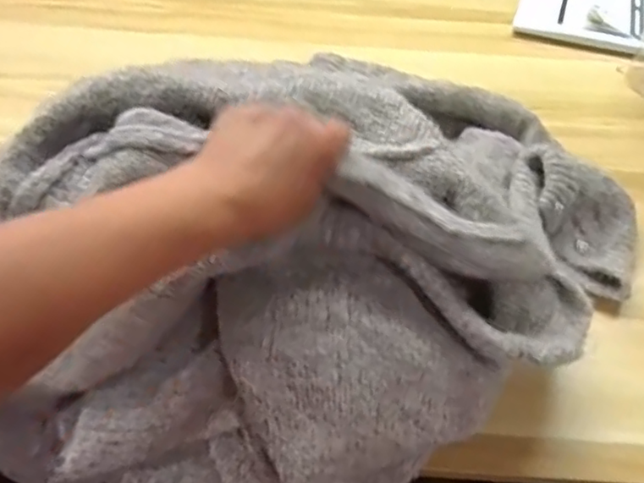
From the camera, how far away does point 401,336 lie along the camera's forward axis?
40.7 cm

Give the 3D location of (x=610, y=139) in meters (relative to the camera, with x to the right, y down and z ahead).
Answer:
(0.336, -0.118, 0.672)

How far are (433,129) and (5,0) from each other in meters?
0.79

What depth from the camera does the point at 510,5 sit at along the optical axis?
82.9 cm

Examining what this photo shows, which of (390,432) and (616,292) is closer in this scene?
(390,432)

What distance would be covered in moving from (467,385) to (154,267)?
0.762 feet

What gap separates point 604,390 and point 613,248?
5.38 inches

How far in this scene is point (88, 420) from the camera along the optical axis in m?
0.41

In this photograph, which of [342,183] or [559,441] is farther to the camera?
[559,441]

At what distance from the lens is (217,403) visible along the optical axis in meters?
0.41

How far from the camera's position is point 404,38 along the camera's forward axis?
81.1 cm

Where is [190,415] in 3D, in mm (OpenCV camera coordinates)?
(-83, 113, 412)

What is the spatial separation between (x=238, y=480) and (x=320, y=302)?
5.24 inches

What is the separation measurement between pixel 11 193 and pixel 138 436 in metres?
0.17

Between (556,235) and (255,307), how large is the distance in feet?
0.98

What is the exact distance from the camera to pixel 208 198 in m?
0.33

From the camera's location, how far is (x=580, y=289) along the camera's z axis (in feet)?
1.51

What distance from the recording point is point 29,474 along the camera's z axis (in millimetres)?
474

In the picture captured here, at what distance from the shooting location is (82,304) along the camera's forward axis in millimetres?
290

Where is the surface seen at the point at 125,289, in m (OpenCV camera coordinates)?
(-0.092, 0.023, 0.305)

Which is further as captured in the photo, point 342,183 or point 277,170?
point 342,183

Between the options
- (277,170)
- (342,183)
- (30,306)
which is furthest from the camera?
(342,183)

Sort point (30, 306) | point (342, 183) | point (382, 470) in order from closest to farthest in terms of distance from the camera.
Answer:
point (30, 306), point (342, 183), point (382, 470)
